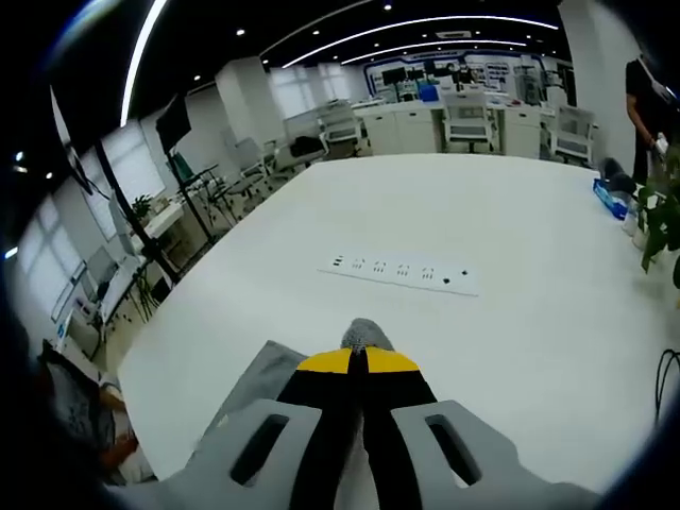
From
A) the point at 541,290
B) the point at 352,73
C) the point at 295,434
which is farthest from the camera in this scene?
the point at 352,73

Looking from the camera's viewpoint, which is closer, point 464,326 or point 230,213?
point 464,326

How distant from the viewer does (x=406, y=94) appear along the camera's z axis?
436.4cm

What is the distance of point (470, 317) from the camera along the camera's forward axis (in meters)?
0.27

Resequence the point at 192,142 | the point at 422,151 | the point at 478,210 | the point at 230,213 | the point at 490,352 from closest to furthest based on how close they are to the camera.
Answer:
1. the point at 490,352
2. the point at 478,210
3. the point at 422,151
4. the point at 230,213
5. the point at 192,142

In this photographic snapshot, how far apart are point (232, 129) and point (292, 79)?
229.0cm

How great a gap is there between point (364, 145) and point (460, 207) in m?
2.67

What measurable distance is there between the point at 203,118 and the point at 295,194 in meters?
4.42

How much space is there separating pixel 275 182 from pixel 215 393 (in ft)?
11.68

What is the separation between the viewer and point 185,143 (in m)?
3.07

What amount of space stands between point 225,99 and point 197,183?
8.725 feet

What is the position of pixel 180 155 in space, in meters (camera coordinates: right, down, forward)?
(-1.269, -0.690, 1.201)

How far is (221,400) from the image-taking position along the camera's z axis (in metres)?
0.25

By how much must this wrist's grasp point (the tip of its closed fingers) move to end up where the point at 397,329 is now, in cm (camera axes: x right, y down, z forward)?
(5.2, 5.6, 16.3)

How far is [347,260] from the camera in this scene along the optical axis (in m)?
0.43

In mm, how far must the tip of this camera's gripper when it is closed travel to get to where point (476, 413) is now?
185

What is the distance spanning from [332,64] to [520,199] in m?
7.18

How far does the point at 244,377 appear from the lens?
27.9 centimetres

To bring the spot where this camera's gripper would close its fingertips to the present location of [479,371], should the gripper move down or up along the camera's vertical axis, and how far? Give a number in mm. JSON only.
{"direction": "down", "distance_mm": 91}

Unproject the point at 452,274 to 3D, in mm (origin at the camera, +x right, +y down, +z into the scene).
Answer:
(161, 41, 334)

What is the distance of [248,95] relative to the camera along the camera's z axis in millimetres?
3076

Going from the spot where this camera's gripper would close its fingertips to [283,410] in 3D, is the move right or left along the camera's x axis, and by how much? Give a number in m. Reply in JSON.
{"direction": "left", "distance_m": 0.033}

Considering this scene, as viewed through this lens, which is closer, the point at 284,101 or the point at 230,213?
the point at 230,213

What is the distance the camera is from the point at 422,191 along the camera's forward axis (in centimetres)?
55.6

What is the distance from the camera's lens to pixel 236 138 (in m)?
3.58

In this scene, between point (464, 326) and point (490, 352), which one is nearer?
point (490, 352)

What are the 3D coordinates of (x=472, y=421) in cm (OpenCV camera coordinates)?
(3.6, 5.2, 4.5)
